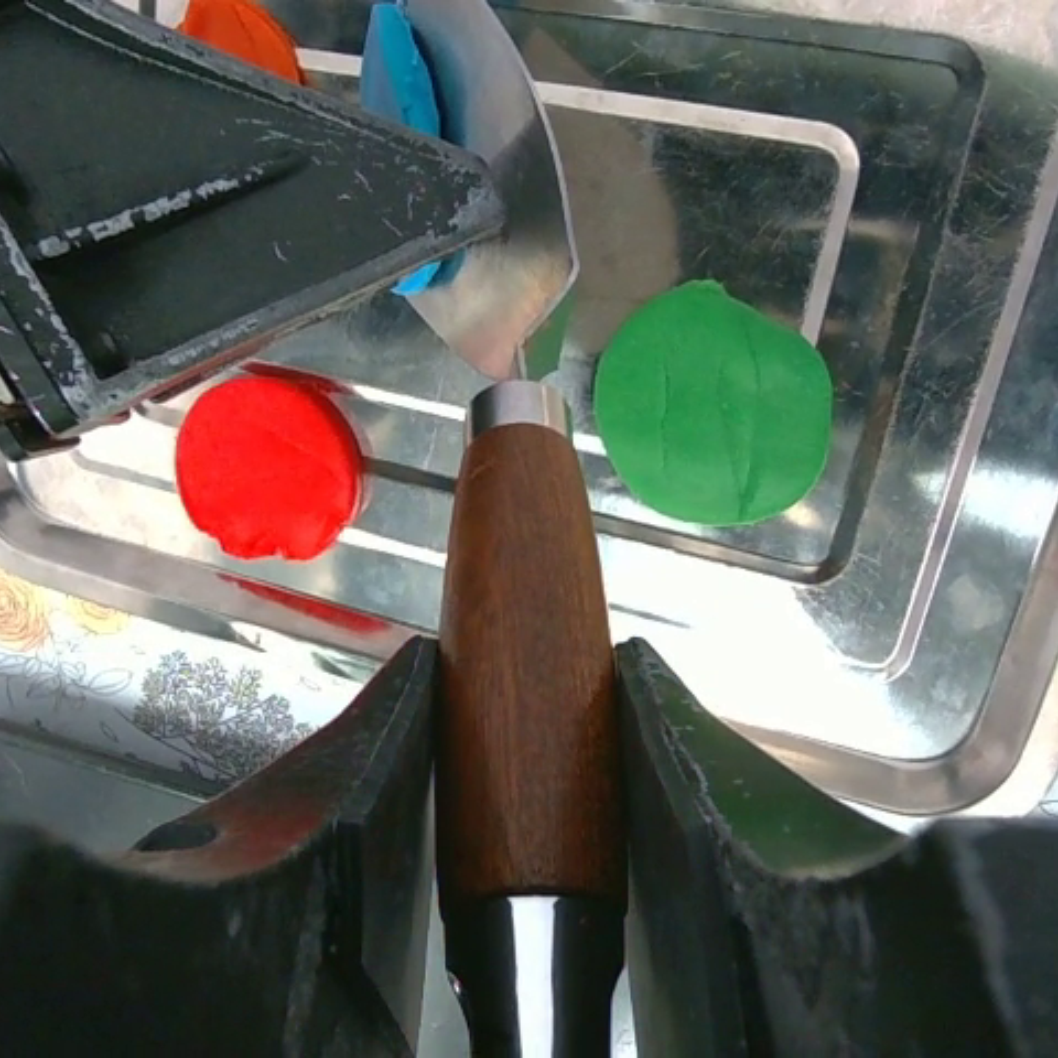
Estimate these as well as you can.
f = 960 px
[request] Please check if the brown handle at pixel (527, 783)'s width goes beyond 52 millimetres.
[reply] No.
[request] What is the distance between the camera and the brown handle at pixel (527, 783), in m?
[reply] 0.110 metres.
